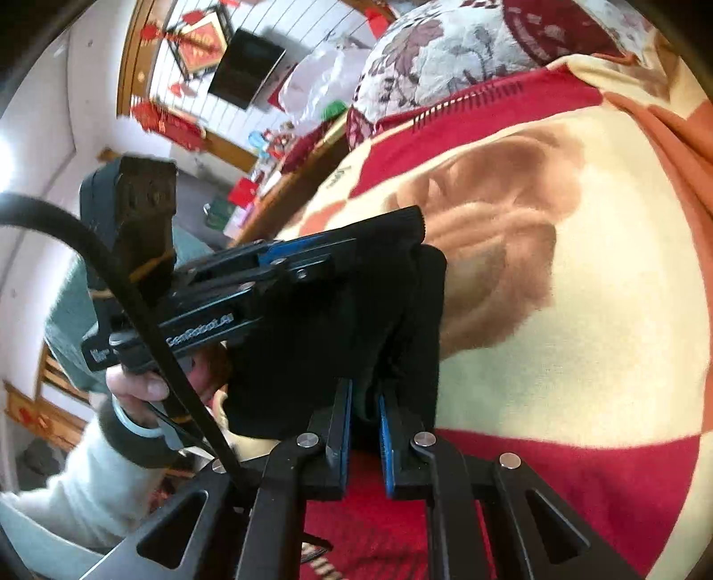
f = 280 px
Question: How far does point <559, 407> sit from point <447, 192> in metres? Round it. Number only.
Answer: 0.16

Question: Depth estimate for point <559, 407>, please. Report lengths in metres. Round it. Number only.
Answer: 0.09

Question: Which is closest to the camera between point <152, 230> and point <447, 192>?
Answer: point <152, 230>

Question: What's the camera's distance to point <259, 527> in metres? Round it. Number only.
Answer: 0.05

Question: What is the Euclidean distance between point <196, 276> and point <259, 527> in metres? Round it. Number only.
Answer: 0.15

